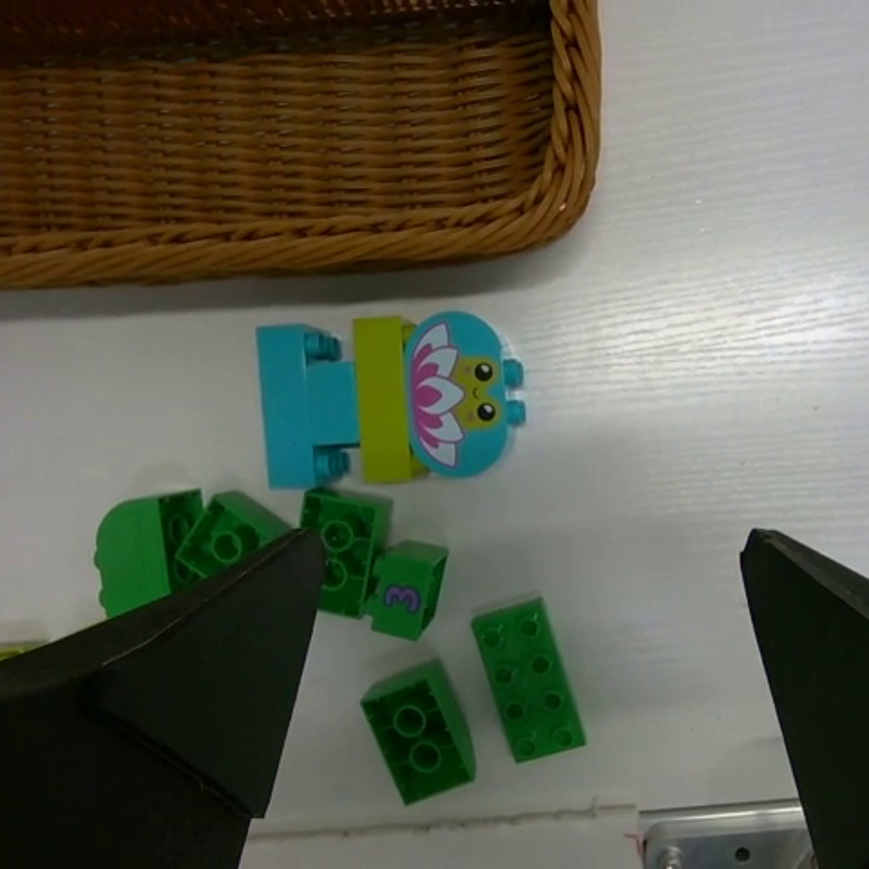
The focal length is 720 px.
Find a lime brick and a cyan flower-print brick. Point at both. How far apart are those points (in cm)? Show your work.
Lime brick: pixel (381, 399), depth ≈ 27.1 cm
Cyan flower-print brick: pixel (466, 393), depth ≈ 26.9 cm
Offset across the image ≈ 3.3 cm
Depth offset = 27.1 - 26.9 = 0.2 cm
Straight-line distance = √(offset across the image² + depth offset²) = √(3.3² + 0.2²) = 3.3 cm
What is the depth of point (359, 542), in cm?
29.1
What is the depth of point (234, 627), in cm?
10.7
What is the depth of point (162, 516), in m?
0.282
